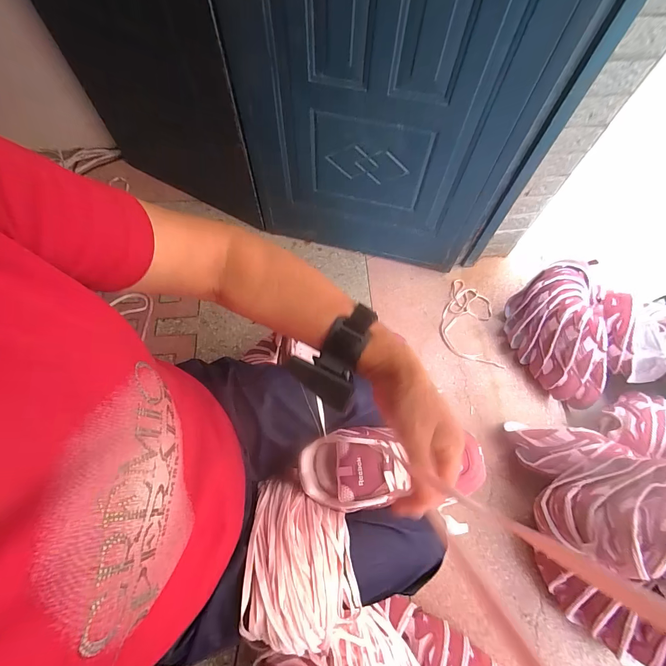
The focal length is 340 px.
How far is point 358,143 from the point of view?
82.4 centimetres

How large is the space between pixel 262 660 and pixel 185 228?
77.8 centimetres

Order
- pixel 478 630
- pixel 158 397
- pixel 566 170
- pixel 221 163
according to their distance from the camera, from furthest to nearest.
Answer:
pixel 221 163 → pixel 566 170 → pixel 478 630 → pixel 158 397

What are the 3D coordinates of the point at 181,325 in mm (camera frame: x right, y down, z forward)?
(-470, -24, 1069)

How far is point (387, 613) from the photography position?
26.48 inches

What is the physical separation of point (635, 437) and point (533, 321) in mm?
366

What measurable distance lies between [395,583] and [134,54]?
1658 mm

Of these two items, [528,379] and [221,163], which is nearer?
[528,379]

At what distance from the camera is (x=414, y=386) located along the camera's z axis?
0.282 metres

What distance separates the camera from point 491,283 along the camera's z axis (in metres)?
1.169

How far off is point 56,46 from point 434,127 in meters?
1.523

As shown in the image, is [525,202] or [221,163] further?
[221,163]

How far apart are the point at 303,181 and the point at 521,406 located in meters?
0.915

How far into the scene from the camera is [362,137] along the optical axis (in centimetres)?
81.4

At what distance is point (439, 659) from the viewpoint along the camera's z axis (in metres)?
0.644

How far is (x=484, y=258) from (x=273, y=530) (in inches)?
43.43

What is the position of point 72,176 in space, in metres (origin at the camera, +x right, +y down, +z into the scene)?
(-0.171, -0.103, 0.226)

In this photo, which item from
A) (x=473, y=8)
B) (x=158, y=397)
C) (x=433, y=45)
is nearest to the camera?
(x=158, y=397)

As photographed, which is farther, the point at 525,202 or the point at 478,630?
the point at 525,202

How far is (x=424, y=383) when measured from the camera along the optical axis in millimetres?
282

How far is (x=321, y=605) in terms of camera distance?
39.4 centimetres

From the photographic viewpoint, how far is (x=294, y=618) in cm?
38.6

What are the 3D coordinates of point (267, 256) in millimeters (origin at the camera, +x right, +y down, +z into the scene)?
(-59, -69, 309)
